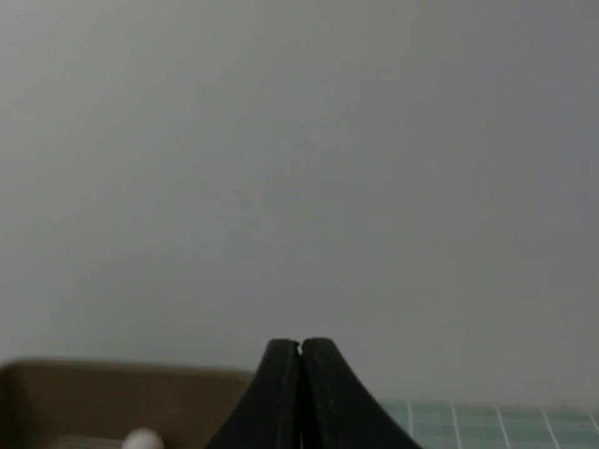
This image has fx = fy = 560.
Operator: Range to the spot at pixel (364,89)? Reply in plain English.
Robot: Its depth is about 57.1cm.
Operator: what is distance of the spot at pixel (74,345) to the camera
Reply in plain English.
Robot: Roughly 72.3cm from the viewpoint.
Operator: How far is the spot at pixel (224,223) from where the picture was taken? Reply in plain English.
Robot: Close to 63.8cm.
Operator: How far does the camera sit from the spot at pixel (291,27)? Reply in plain English.
Robot: The spot at pixel (291,27) sits about 56.3cm away.
Operator: i need the depth for the spot at pixel (160,237)
Reply in plain English.
Robot: Depth: 65.6cm.
Operator: From where this photo was taken, how far away is the spot at pixel (131,185)? Reply in plain English.
Robot: Estimated at 64.2cm.
Operator: What's the distance to the spot at pixel (570,118) from the camera position? Reply in plain English.
Robot: 55.1cm or so.
Operator: Estimate how far the spot at pixel (291,27) lies from the spot at pixel (74,345) in the physical scene. Reply in plain English.
Robot: It comes to 47.9cm.
